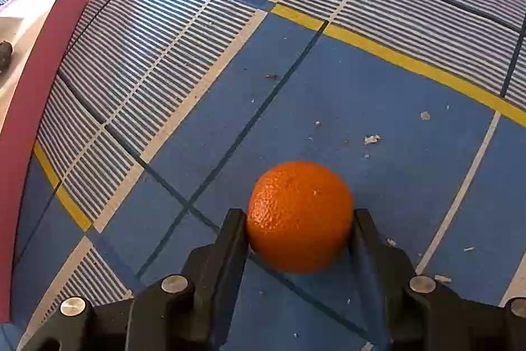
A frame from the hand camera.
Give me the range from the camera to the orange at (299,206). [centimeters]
around 10.4 centimeters
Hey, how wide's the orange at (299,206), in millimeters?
around 34 millimeters
